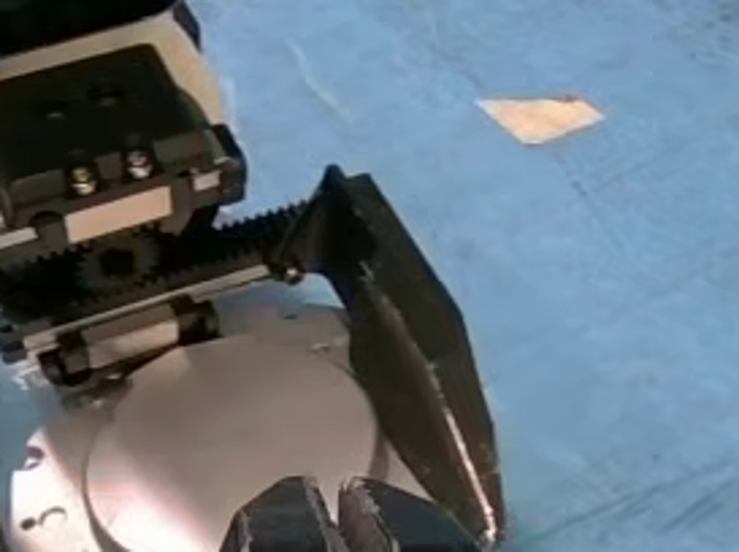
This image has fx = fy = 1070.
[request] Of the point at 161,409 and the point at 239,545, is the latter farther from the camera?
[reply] no
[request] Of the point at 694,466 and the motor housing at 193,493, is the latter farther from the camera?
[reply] no
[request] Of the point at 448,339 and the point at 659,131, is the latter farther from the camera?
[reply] yes
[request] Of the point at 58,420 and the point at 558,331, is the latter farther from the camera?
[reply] yes
